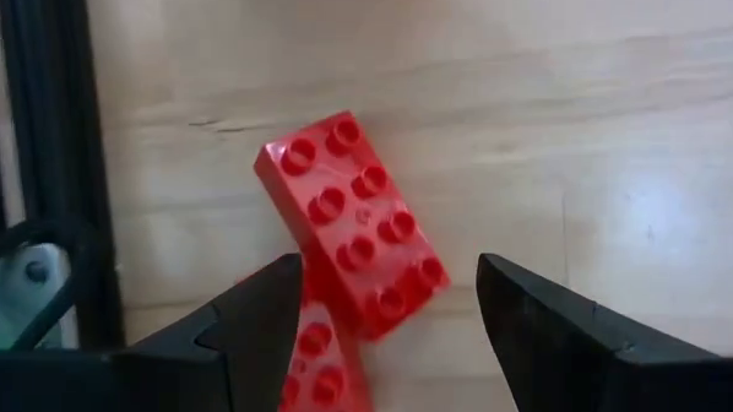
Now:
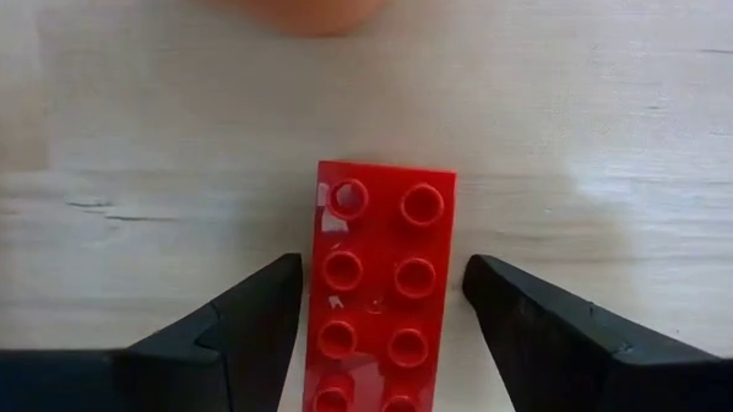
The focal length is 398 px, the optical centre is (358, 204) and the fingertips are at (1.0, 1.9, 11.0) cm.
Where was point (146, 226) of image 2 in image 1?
[246, 135]
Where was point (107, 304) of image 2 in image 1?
[212, 203]
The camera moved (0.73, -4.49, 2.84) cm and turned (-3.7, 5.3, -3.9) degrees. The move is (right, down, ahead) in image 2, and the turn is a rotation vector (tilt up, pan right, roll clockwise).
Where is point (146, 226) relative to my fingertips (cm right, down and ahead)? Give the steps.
In image 1: (246, 135)
Lens distortion: small
Without the rotation = (246, 135) rotated by (3.7, -5.3, 3.9) degrees = (209, 96)
Disparity in y = 96 - 226 = -130 px
Pixels from centre = 96 - 204 = -108 px
Depth = (focal length · move down - pixels from centre · move ahead) / disparity = (398 · (-4.49) - (-108) · 2.84) / (-130) = (-1787.02 - (-306.72)) / (-130) = -1480.3 / (-130) = 11.4 cm
Right of the camera = (x - centre x) · depth / focal length = (146 - 358) · 11.4 / 398 = -6.1 cm
Down from the camera = (y - centre y) · depth / focal length = (226 - 204) · 11.4 / 398 = 0.6 cm
From the fingertips = (right, down, depth) - fingertips = (-6.1, 0.6, 11.4) - (1.0, 1.9, 11.0) = (-7.1, -1.3, 0.4) cm
Would closing now pinch that exact spot? no
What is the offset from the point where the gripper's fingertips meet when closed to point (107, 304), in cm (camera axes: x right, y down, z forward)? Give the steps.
In image 1: (212, 203)
Lens distortion: small
Without the rotation = (212, 203) rotated by (3.7, -5.3, 3.9) degrees = (169, 165)
Disparity in y = 165 - 304 = -139 px
Pixels from centre = 165 - 204 = -39 px
Depth = (focal length · move down - pixels from centre · move ahead) / disparity = (398 · (-4.49) - (-39) · 2.84) / (-139) = (-1787.02 - (-110.76)) / (-139) = -1676.26 / (-139) = 12.1 cm
Right of the camera = (x - centre x) · depth / focal length = (107 - 358) · 12.1 / 398 = -7.6 cm
Down from the camera = (y - centre y) · depth / focal length = (304 - 204) · 12.1 / 398 = 3.0 cm
From the fingertips = (right, down, depth) - fingertips = (-7.6, 3.0, 12.1) - (1.0, 1.9, 11.0) = (-8.6, 1.1, 1.1) cm
Would closing now pinch that exact spot? no
